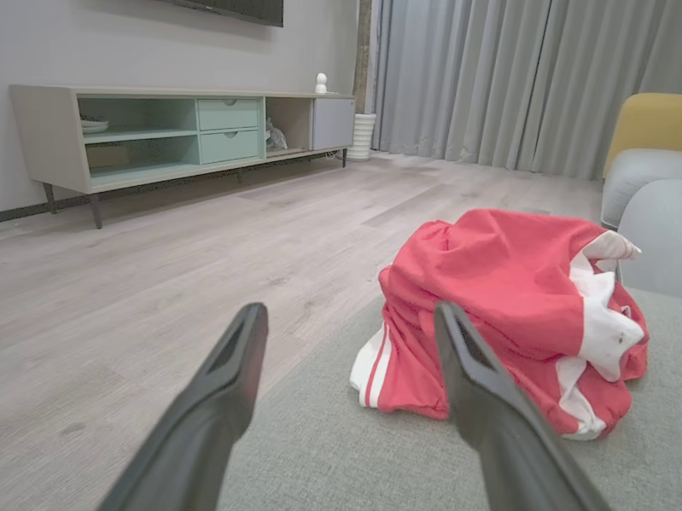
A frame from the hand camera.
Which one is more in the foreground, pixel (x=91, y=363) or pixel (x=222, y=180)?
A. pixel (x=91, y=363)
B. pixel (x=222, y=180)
A
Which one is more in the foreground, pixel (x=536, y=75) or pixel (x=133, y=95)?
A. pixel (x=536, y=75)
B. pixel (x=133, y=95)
B
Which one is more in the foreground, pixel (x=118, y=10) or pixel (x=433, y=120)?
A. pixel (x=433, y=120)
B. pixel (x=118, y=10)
B
